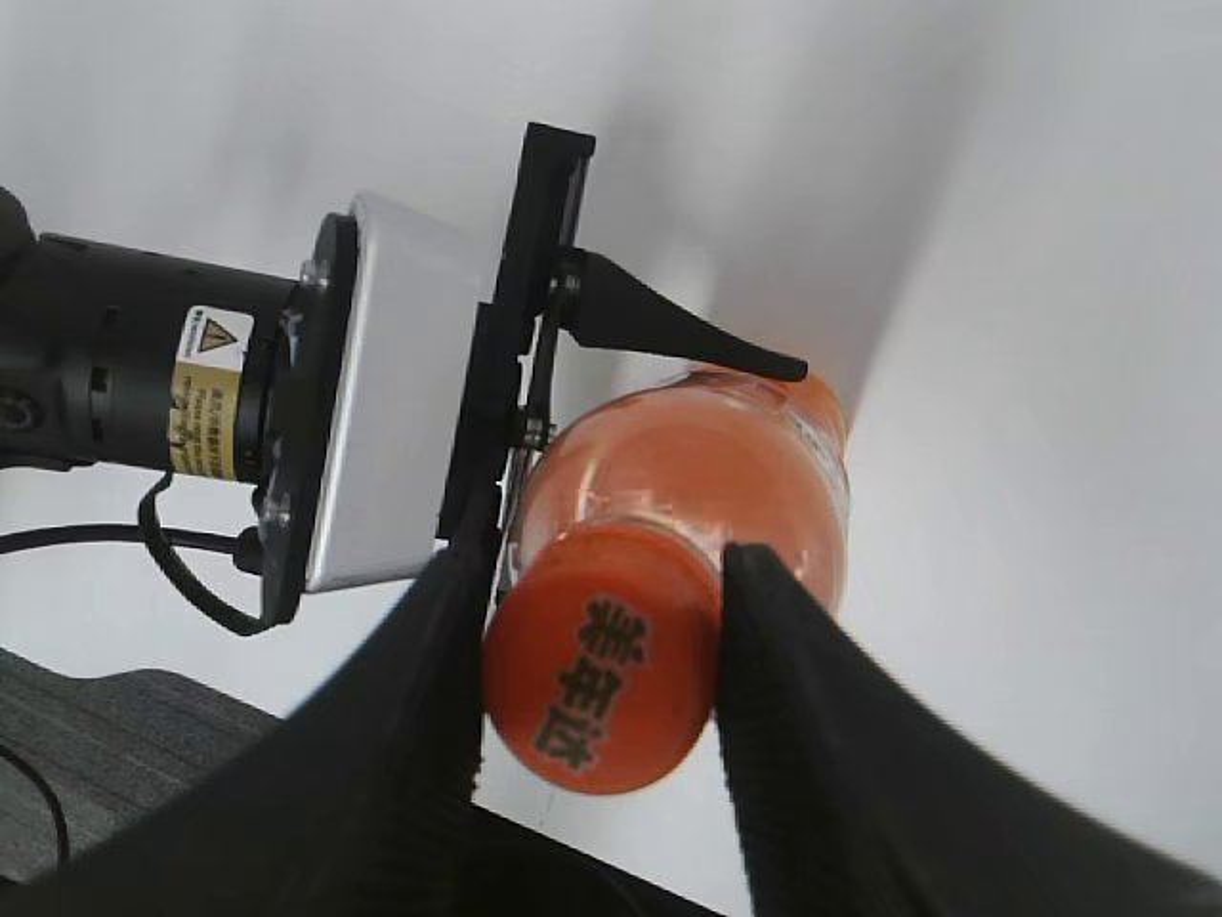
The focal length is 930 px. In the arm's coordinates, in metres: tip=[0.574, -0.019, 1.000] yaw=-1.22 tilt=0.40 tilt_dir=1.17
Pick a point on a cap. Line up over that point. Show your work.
Cap: pixel (602, 660)
Where the gripper would land: (606, 620)
Offset right in the picture ~ 0.002 m
Offset up in the picture ~ -0.001 m
Picture right, in the arm's axes = (cos(yaw), sin(yaw)) = (cos(-1.22), sin(-1.22)) = (0.344, -0.939)
Picture up, in the arm's axes = (-sin(yaw), cos(yaw)) = (0.939, 0.344)
Move = offset right * picture right + offset up * picture up = 0.002 * (0.344, -0.939) + (-0.001) * (0.939, 0.344) = (0.000, -0.002) m
New position = tip + move = (0.574, -0.019) + (0.000, -0.002) = (0.574, -0.021) m
Length of the move = sqrt(0.000**2 + (-0.002)**2) = 0.002 m
Lined up before the move (within 0.02 m)? 0.002 < 0.02, so yes
